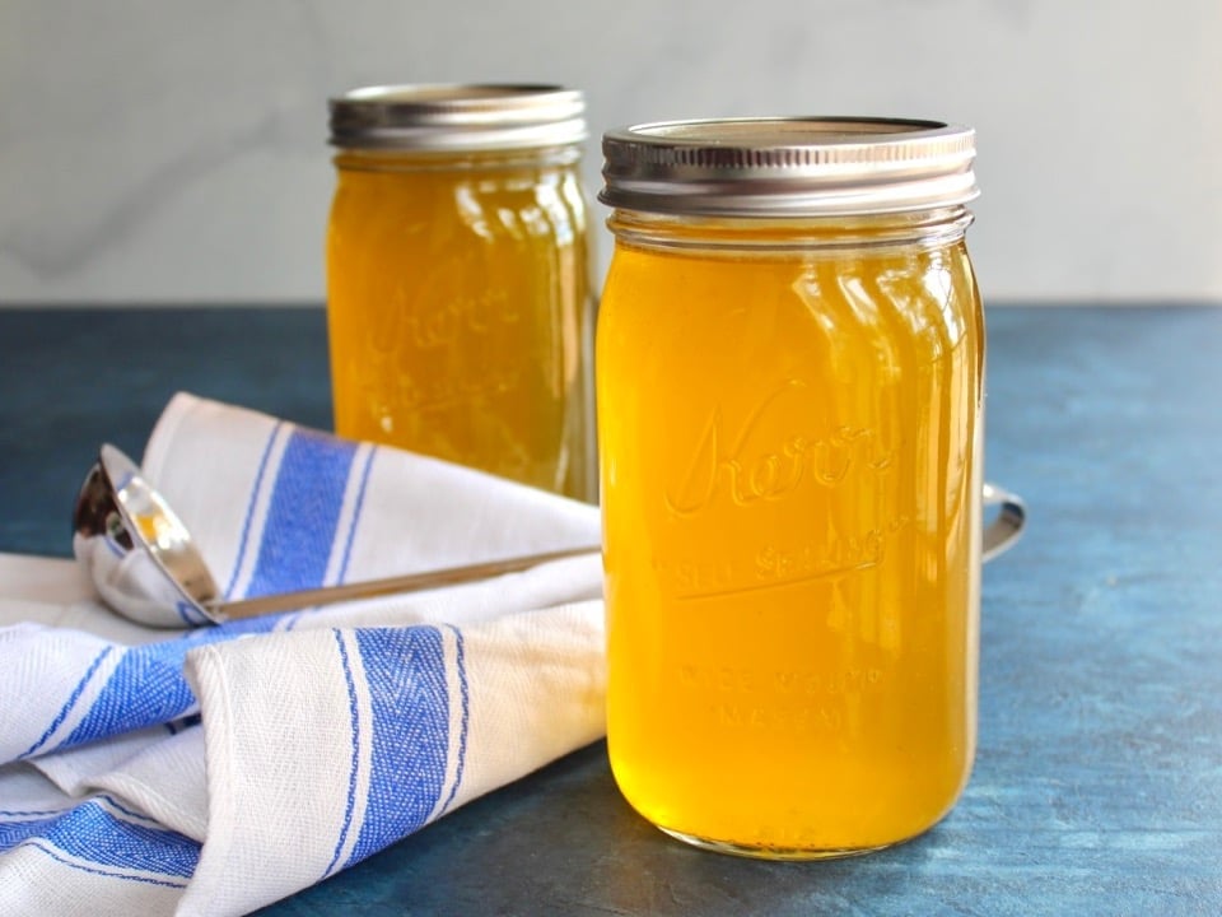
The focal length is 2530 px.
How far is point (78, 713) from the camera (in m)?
0.63
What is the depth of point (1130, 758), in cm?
65.2
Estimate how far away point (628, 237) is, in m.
0.59
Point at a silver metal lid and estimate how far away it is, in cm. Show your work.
Pixel: (789, 166)
Endpoints: (603, 168), (970, 163)
Span in pixels = √((970 − 603)² + (168 − 163)²) = 367 px
Real span ≈ 8.3 cm
Distance = focal length × real span ÷ span in pixels = 2530 × 8.3 ÷ 367 = 57.2 cm
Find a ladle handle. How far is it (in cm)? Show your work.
Pixel: (383, 586)
Endpoints: (211, 613), (597, 552)
Span in pixels = √((597 − 211)² + (613 − 552)²) = 391 px
Real span ≈ 11.4 cm
Distance = focal length × real span ÷ span in pixels = 2530 × 11.4 ÷ 391 = 73.8 cm
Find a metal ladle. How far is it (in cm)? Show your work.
Pixel: (194, 591)
Endpoints: (79, 559), (1015, 540)
Span in pixels = √((1015 − 79)² + (559 − 540)²) = 936 px
Real span ≈ 27.4 cm
Distance = focal length × real span ÷ span in pixels = 2530 × 27.4 ÷ 936 = 74.1 cm
